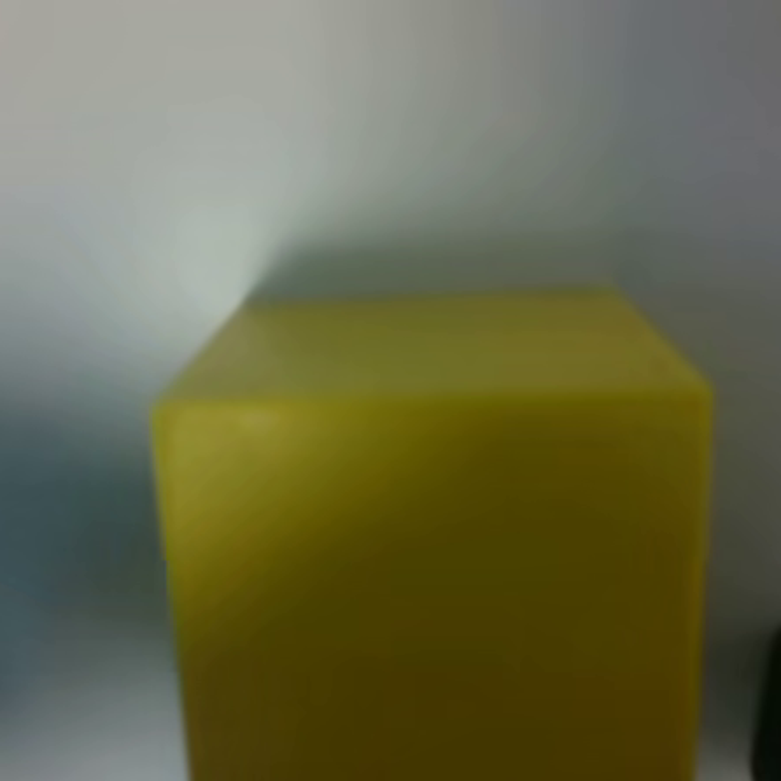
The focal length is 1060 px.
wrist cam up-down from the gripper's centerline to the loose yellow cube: 0.027 meters up
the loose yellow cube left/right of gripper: right
